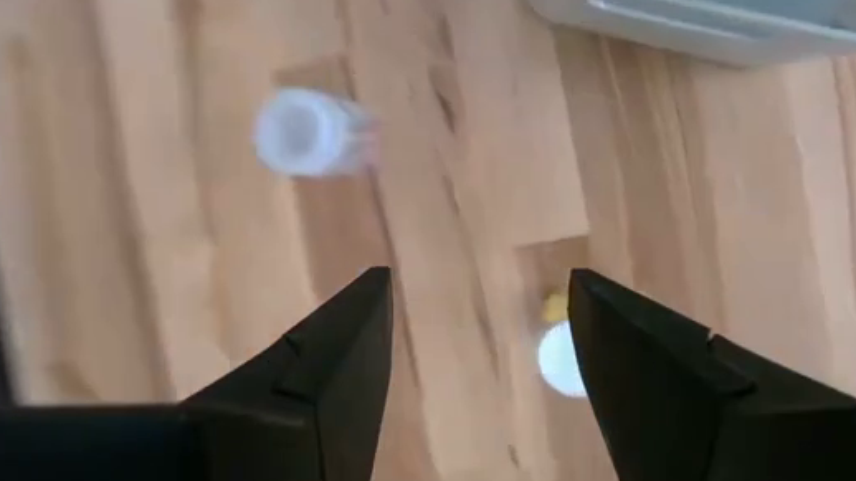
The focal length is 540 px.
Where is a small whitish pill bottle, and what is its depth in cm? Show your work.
Position in the image: (313, 136)
Endpoints: (314, 91), (314, 176)
Size in pixels = 176 − 91 = 85 px
True size ≈ 3.1 cm
Depth = focal length × true size ÷ size in pixels = 540 × 3.1 ÷ 85 = 19.7 cm
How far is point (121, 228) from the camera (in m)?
0.28
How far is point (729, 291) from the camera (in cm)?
22.5
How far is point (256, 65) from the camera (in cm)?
25.9
